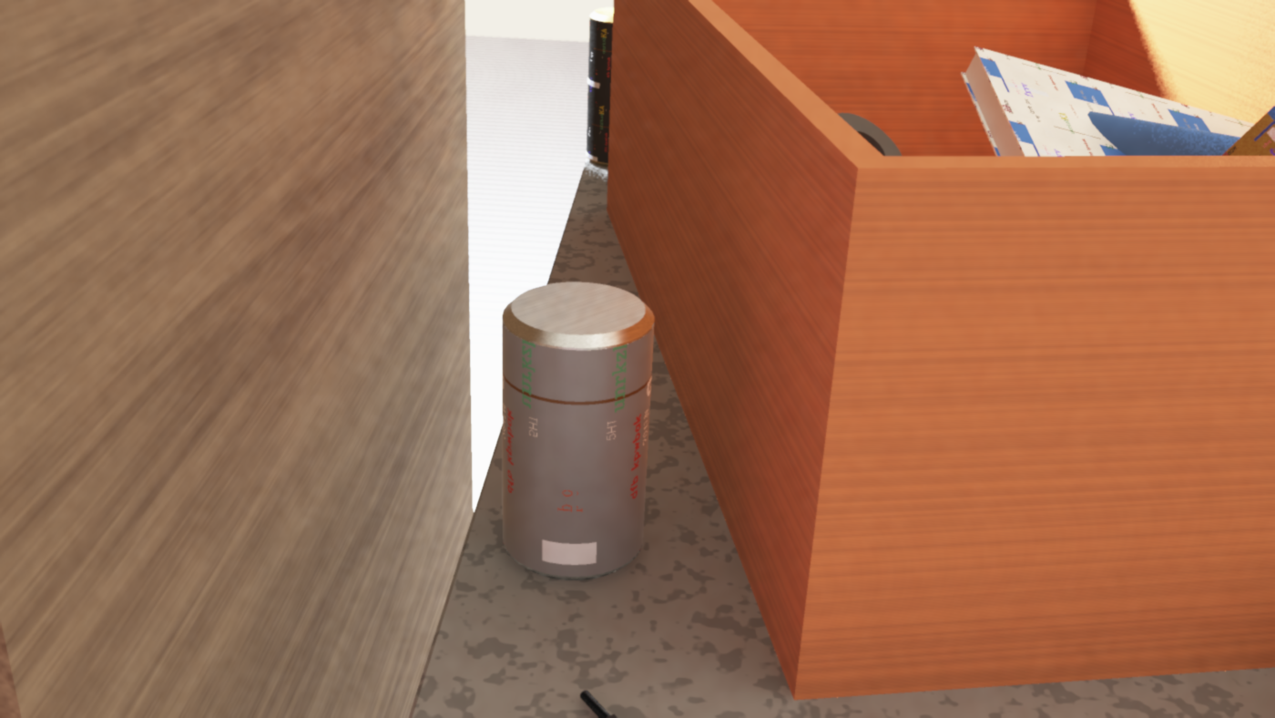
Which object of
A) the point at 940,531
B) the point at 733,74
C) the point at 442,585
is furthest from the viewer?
the point at 442,585

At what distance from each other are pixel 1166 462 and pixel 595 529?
0.774 ft

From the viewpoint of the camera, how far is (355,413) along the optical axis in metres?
0.898

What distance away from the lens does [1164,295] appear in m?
0.452

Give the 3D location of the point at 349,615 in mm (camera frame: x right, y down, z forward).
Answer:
(-208, 185, 916)

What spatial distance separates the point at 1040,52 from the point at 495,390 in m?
1.518

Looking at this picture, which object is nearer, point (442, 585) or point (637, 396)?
point (637, 396)

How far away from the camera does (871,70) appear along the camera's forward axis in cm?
101.0

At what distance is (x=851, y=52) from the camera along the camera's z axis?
100.2cm

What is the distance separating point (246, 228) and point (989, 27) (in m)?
0.630

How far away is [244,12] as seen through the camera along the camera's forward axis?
2.067 ft

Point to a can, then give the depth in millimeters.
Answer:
(575,427), 536 millimeters

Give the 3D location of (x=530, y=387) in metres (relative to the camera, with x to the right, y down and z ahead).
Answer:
(-0.045, 0.012, 0.535)

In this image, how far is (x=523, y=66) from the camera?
484.1 cm

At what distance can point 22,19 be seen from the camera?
42.3cm

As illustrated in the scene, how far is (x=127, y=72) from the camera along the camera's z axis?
1.655 ft

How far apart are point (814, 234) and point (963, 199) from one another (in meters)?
0.060

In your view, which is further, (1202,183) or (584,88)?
(584,88)
